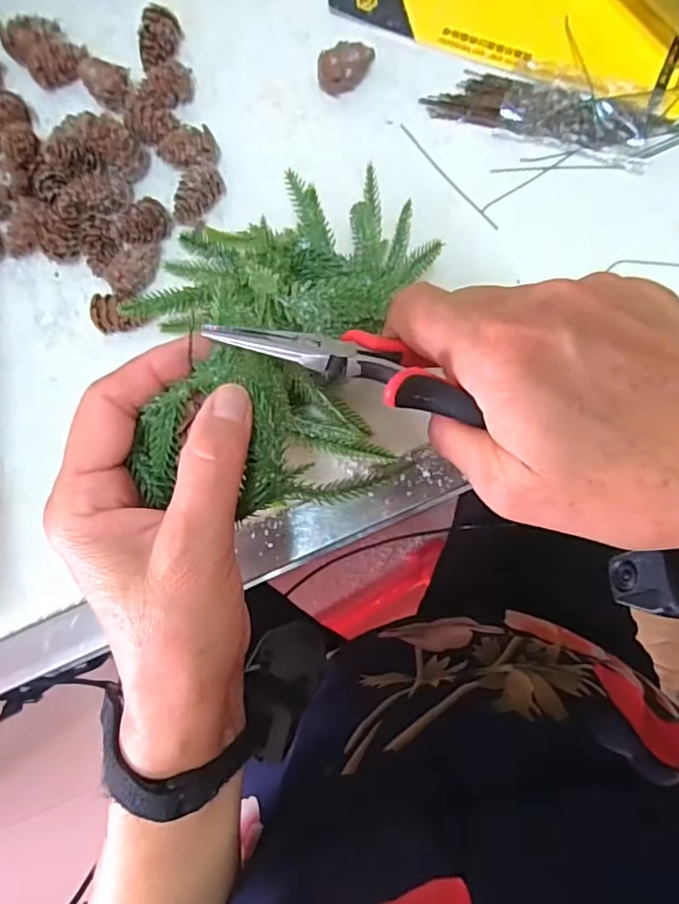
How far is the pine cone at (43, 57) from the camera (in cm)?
34.8
